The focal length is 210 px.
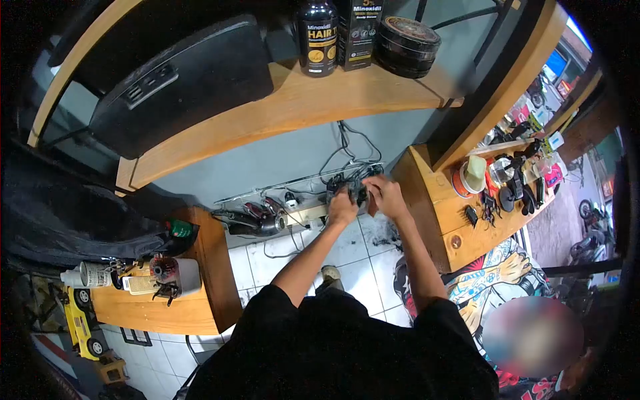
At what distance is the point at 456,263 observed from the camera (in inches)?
16.17

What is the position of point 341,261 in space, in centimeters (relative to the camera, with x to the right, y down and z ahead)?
(15.9, 36.0, 127.3)

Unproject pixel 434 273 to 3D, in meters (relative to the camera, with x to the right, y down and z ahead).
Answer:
(0.240, 0.139, 0.350)

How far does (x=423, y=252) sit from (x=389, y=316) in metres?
1.06

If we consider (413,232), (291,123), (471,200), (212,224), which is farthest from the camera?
(212,224)

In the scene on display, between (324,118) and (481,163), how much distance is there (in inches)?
17.09

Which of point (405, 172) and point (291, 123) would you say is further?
point (405, 172)

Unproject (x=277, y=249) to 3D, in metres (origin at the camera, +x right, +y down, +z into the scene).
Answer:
(-0.253, 0.293, 1.320)

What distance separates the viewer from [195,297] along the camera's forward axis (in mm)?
410

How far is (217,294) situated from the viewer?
45.0cm

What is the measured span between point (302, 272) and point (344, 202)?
0.671ft

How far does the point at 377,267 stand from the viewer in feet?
4.13

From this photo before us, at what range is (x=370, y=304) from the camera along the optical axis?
1.19 metres

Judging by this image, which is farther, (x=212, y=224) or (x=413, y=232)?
(x=212, y=224)

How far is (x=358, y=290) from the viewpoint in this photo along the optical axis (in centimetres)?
121.9

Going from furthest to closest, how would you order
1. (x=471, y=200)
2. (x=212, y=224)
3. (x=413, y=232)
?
1. (x=212, y=224)
2. (x=471, y=200)
3. (x=413, y=232)

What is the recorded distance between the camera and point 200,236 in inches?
18.23

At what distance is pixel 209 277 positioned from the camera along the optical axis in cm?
45.0

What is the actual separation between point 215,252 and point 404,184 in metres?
0.59

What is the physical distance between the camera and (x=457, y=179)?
437 mm

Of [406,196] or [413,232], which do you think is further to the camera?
[406,196]

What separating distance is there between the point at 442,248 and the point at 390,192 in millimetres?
206

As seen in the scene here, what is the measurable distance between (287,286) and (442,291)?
304 mm
